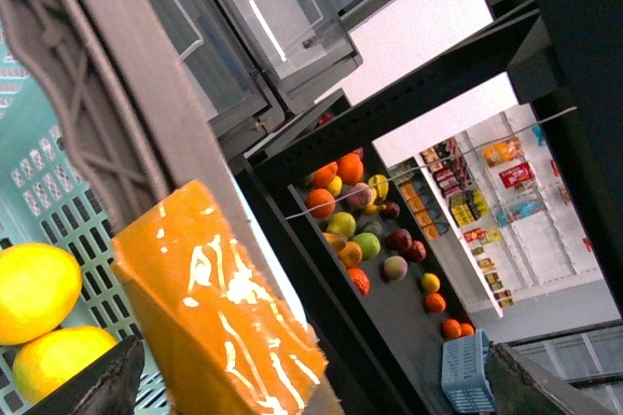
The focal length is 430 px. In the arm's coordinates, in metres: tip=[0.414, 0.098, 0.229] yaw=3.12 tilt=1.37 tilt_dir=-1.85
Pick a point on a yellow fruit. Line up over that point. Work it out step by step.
Yellow fruit: at (23, 291)
Going straight down, the gripper lands at: (314, 353)
Error right in the picture ≈ 0.002 m
Error up in the picture ≈ 0.126 m
Picture right, in the arm's axes = (cos(yaw), sin(yaw)) = (cos(3.12), sin(3.12)) = (-1.000, 0.022)
Picture up, in the arm's axes = (-sin(yaw), cos(yaw)) = (-0.022, -1.000)
Move = error right × picture right + error up × picture up = 0.002 × (-1.000, 0.022) + 0.126 × (-0.022, -1.000) = (-0.005, -0.126) m
Target = tip + move = (0.414, 0.098) + (-0.005, -0.126) = (0.409, -0.028) m
Distance to move = √((-0.005)² + (-0.126)²) = 0.126 m
Lined up before the move (within 0.02 m)? 0.126 ≥ 0.02, so no
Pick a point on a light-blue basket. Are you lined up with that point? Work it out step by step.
Light-blue basket: at (9, 189)
Going straight down, the gripper lands at: (314, 353)
Error right in the picture ≈ -0.032 m
Error up in the picture ≈ 0.234 m
Picture right, in the arm's axes = (cos(yaw), sin(yaw)) = (cos(3.12), sin(3.12)) = (-1.000, 0.022)
Picture up, in the arm's axes = (-sin(yaw), cos(yaw)) = (-0.022, -1.000)
Move = error right × picture right + error up × picture up = -0.032 × (-1.000, 0.022) + 0.234 × (-0.022, -1.000) = (0.027, -0.235) m
Target = tip + move = (0.414, 0.098) + (0.027, -0.235) = (0.441, -0.137) m
Distance to move = √(0.027² + (-0.235)²) = 0.237 m
Lined up (within 0.02 m)? 0.237 ≥ 0.02, so no
